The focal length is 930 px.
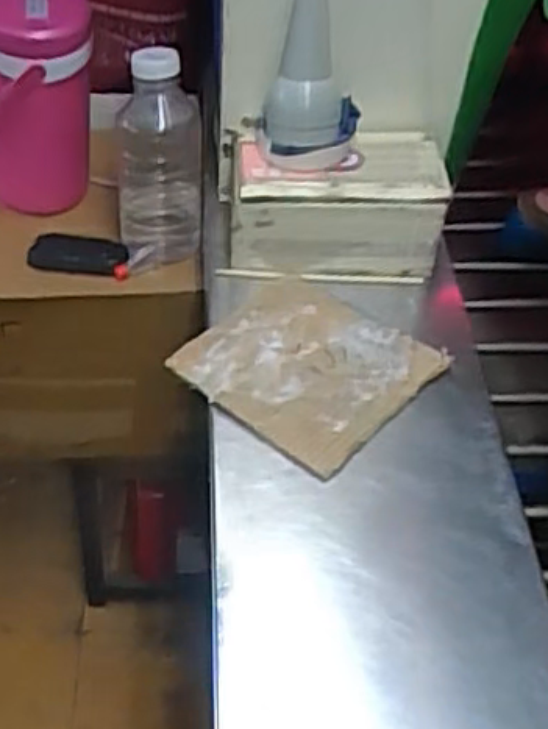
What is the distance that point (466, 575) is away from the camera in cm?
68.6

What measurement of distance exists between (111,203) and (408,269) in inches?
16.00

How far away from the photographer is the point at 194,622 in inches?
57.99

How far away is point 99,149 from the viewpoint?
116.2 centimetres

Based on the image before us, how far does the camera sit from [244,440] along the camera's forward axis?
2.502 feet

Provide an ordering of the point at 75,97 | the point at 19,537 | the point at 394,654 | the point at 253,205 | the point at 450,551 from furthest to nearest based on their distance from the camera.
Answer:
the point at 19,537
the point at 75,97
the point at 253,205
the point at 450,551
the point at 394,654

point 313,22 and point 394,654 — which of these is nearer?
point 394,654

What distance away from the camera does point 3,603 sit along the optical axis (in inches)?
61.96

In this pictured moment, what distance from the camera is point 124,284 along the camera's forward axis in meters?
1.041

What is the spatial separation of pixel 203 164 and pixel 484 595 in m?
0.567

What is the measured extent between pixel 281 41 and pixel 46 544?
102.0 centimetres

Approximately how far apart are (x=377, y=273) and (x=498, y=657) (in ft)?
1.336

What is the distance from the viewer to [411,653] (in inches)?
25.04

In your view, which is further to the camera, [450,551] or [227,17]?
[227,17]

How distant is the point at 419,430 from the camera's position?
78.9 cm

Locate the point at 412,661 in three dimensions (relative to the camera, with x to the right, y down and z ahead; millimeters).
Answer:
(94, 202, 632)

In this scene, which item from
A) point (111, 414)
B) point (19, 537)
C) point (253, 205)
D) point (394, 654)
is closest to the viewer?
point (394, 654)

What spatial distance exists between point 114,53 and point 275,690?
2.957 ft

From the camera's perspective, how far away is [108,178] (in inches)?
45.65

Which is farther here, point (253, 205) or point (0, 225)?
point (0, 225)

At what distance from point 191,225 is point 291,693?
60.4 centimetres

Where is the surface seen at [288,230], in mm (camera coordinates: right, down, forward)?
(11, -125, 889)

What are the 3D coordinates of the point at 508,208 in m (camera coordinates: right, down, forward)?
(0.257, -0.172, 1.089)
